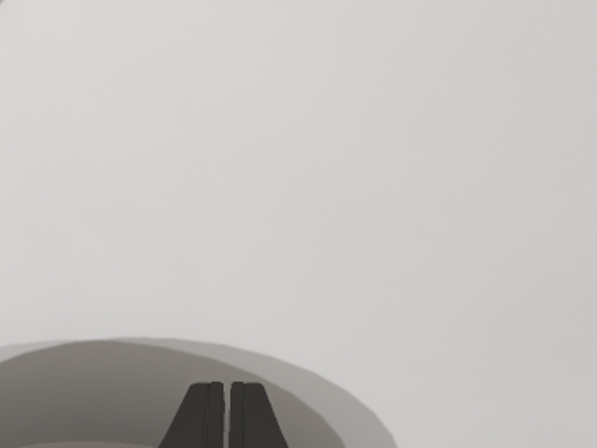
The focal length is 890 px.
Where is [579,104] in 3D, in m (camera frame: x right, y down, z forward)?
(0.055, -0.023, 0.179)

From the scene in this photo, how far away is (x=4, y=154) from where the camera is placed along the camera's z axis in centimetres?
18.2

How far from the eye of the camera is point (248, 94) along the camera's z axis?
0.572ft

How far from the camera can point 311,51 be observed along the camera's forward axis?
169 millimetres

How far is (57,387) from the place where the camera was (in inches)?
9.33

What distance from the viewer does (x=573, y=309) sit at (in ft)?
0.725

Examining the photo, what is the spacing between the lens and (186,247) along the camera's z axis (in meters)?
0.202

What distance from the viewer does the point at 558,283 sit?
0.214 meters

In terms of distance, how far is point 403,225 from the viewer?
200mm

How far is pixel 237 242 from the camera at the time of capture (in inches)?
7.94

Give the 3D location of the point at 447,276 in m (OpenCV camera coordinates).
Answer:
(0.035, 0.013, 0.212)

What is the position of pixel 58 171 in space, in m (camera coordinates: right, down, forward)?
(-0.050, -0.011, 0.186)
